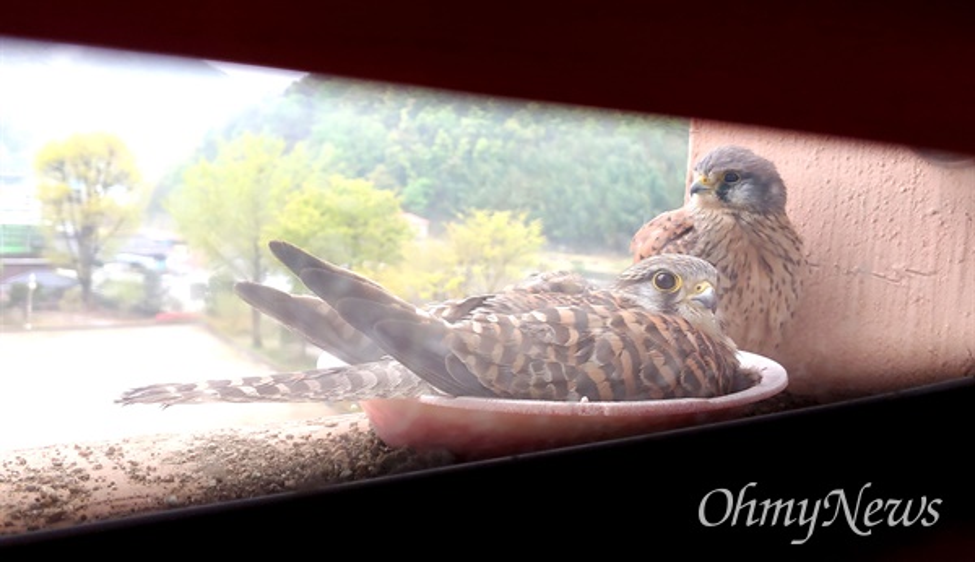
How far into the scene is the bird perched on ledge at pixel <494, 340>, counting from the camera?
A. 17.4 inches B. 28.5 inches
B

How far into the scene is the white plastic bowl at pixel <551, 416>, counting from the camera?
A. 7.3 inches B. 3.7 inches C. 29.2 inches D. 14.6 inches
C

